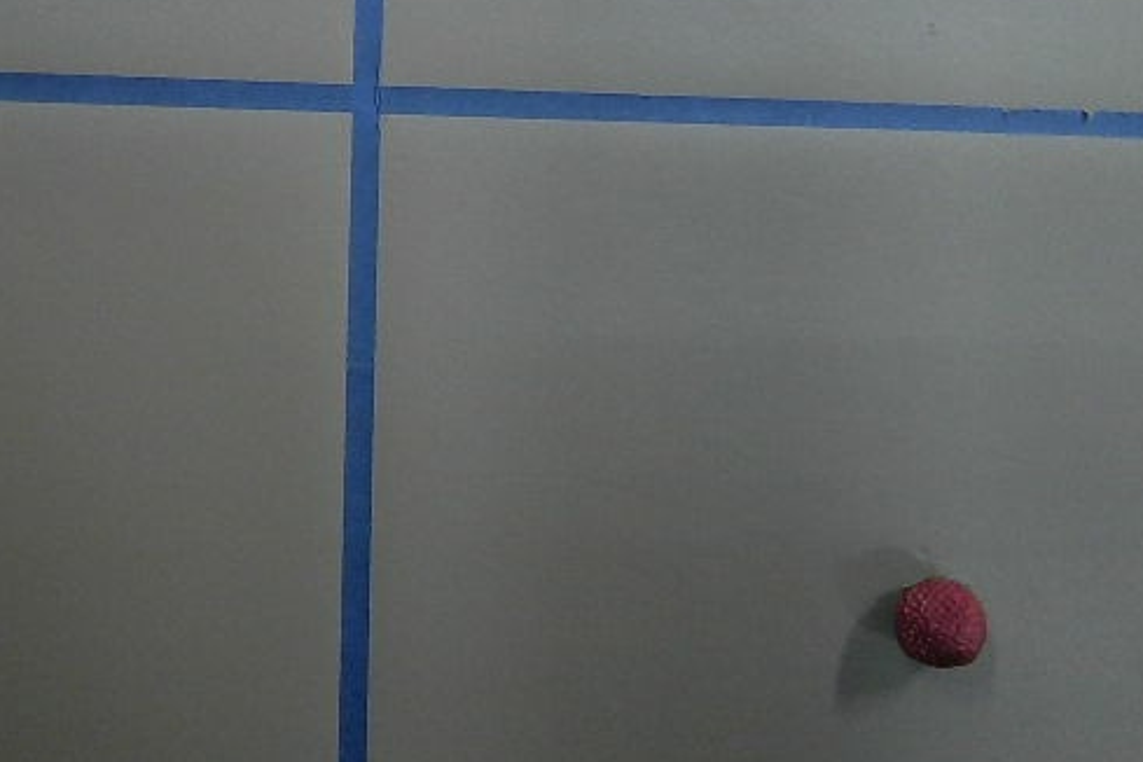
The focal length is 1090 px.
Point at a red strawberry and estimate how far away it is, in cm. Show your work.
Pixel: (938, 620)
Edges: (941, 578), (941, 667)
Apparent span = 667 - 578 = 89 px
Actual span ≈ 2.9 cm
Depth = focal length · actual span / apparent span = 1090 · 2.9 / 89 = 35.5 cm
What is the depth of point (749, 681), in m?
0.390
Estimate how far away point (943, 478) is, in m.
0.396
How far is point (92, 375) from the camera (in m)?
0.370
